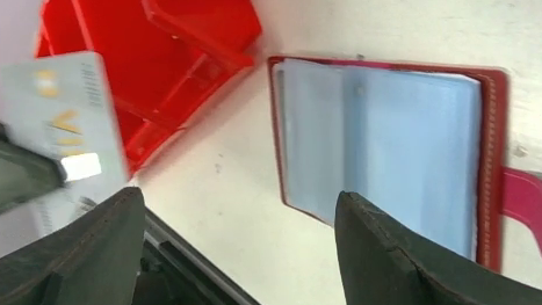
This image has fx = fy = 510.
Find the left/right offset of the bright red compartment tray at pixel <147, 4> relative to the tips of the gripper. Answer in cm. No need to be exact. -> 5 centimeters to the left
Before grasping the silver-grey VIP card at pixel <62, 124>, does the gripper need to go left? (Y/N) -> Y
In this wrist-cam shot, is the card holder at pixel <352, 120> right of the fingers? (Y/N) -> Y
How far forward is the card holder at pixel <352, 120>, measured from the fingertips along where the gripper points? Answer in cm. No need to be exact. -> Approximately 10 centimeters
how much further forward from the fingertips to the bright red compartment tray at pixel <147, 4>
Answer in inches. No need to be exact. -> Approximately 6 inches
